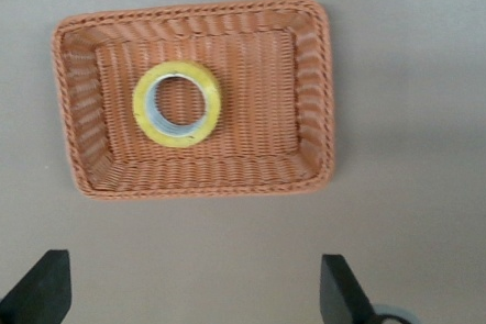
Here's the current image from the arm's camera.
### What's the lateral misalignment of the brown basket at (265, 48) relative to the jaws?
Roughly 6.6 cm to the right for the brown basket at (265, 48).

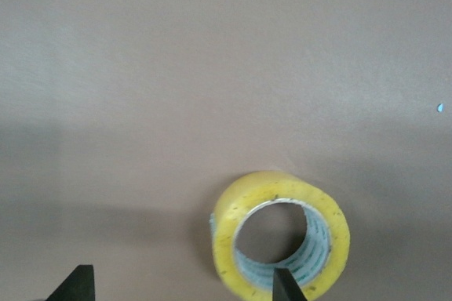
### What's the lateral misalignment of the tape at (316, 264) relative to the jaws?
Roughly 10.6 cm to the right for the tape at (316, 264).

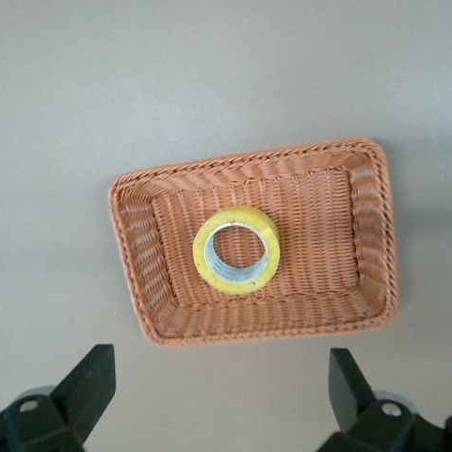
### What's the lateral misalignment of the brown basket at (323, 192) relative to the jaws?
Roughly 11.4 cm to the right for the brown basket at (323, 192).

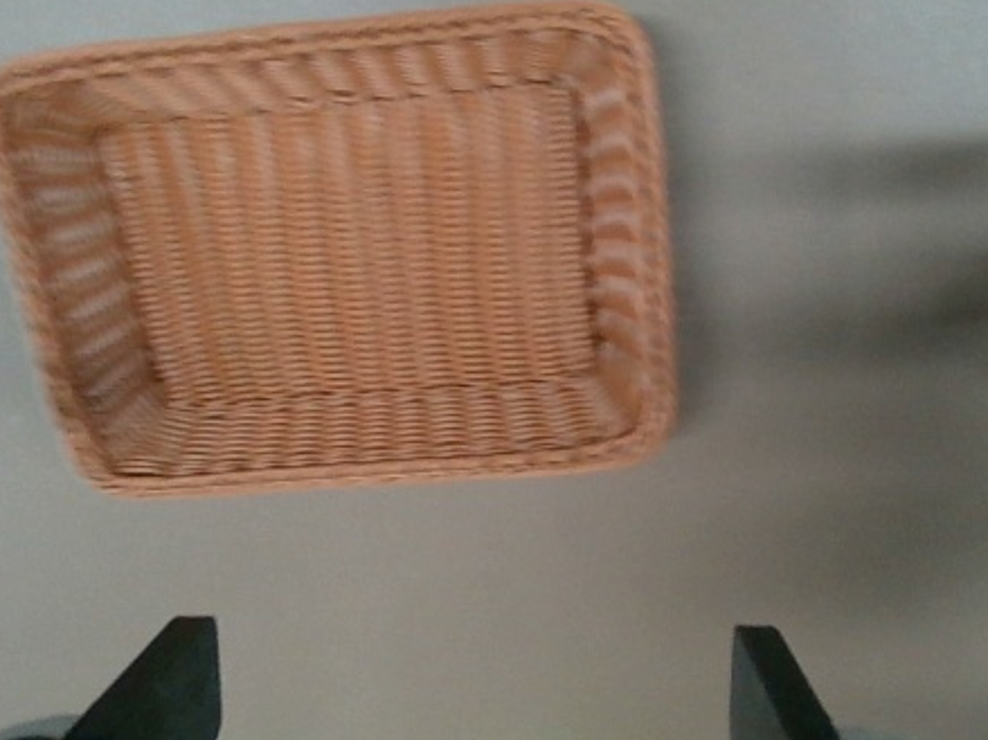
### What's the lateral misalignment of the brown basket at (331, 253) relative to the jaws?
Roughly 10.7 cm to the left for the brown basket at (331, 253).

